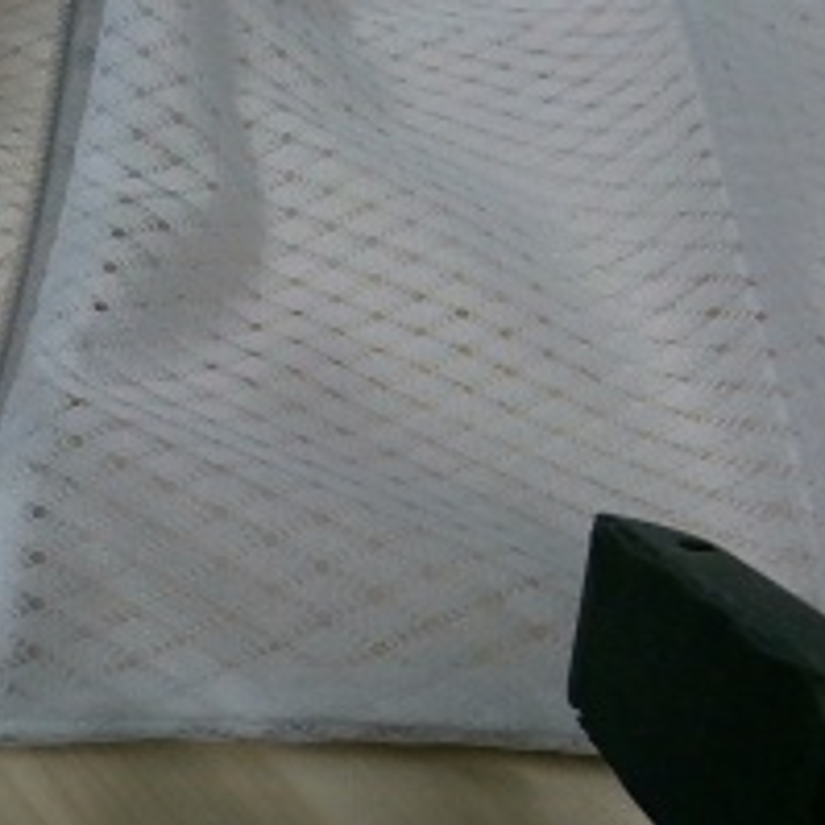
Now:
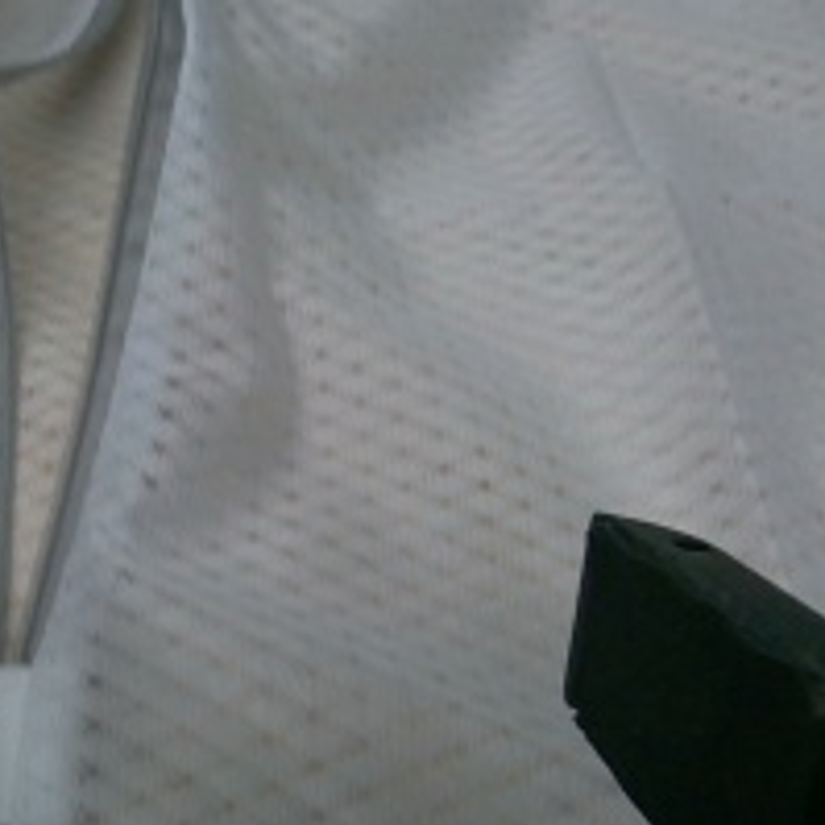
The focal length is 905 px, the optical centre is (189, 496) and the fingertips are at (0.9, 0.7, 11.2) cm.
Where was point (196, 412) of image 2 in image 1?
[152, 234]
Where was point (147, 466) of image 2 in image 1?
[97, 291]
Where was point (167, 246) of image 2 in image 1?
[119, 51]
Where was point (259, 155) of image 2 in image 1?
out of view
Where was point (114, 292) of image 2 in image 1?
[61, 107]
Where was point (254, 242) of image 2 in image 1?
[218, 53]
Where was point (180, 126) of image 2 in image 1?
out of view
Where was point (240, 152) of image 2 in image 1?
out of view
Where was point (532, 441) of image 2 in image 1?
[516, 267]
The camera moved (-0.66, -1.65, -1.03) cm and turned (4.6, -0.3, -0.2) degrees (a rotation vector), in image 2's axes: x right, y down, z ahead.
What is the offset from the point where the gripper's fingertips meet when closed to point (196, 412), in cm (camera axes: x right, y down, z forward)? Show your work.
Match in image 1: (152, 234)
Lens distortion: small
Corrected for the turn = (152, 234) rotated by (-4.6, 0.3, 0.2) degrees = (158, 311)
Shift in y = 311 − 412 = -101 px
Pixels from centre = 311 − 496 = -185 px
Depth = (focal length × move down − pixels from centre × move ahead) / shift = (905 × (-1.65) − (-185) × (-1.03)) / (-101) = (-1493.25 − 190.55) / (-101) = -1683.8 / (-101) = 16.7 cm
Right of the camera = (x − centre x) × depth / focal length = (196 − 189) × 16.7 / 905 = 0.1 cm
Down from the camera = (y − centre y) × depth / focal length = (412 − 496) × 16.7 / 905 = -1.6 cm
Offset = (right, down, depth) − fingertips = (0.1, -1.6, 16.7) − (0.9, 0.7, 11.2) = (-0.8, -2.3, 5.5) cm
Between the fingers? no
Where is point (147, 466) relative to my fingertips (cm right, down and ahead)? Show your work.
Match in image 1: (97, 291)
Lens distortion: small
Corrected for the turn = (97, 291) rotated by (-4.6, 0.3, 0.2) degrees = (104, 366)
Shift in y = 366 − 466 = -100 px
Pixels from centre = 366 − 496 = -130 px
Depth = (focal length × move down − pixels from centre × move ahead) / shift = (905 × (-1.65) − (-130) × (-1.03)) / (-100) = (-1493.25 − 133.9) / (-100) = -1627.15 / (-100) = 16.3 cm
Right of the camera = (x − centre x) × depth / focal length = (147 − 189) × 16.3 / 905 = -0.8 cm
Down from the camera = (y − centre y) × depth / focal length = (466 − 496) × 16.3 / 905 = -0.5 cm
Offset = (right, down, depth) − fingertips = (-0.8, -0.5, 16.3) − (0.9, 0.7, 11.2) = (-1.7, -1.2, 5.1) cm
Between the fingers? no
